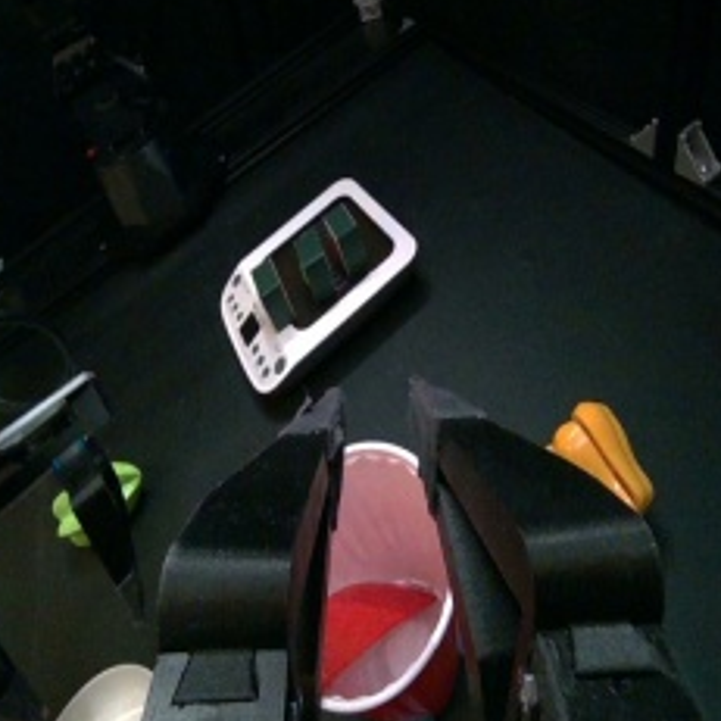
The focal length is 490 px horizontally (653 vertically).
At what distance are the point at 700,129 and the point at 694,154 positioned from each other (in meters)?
0.017

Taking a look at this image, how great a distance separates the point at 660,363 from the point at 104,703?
475mm

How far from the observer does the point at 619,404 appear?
0.379m

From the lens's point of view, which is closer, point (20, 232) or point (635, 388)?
point (635, 388)

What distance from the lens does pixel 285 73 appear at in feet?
2.778

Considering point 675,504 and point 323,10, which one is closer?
point 675,504

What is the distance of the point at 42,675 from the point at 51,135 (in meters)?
0.677

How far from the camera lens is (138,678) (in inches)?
14.84

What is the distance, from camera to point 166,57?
2.727 ft

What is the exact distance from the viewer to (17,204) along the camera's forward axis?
2.755ft

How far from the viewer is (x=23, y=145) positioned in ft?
2.647

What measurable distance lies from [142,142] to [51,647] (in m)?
0.459

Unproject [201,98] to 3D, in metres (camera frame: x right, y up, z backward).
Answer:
(-0.290, 0.358, -0.879)

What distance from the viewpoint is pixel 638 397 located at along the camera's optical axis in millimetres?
376

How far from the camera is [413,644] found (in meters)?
0.315

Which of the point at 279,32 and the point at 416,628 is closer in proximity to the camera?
the point at 416,628

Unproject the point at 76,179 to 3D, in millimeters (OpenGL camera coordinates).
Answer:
(-508, 243, -858)
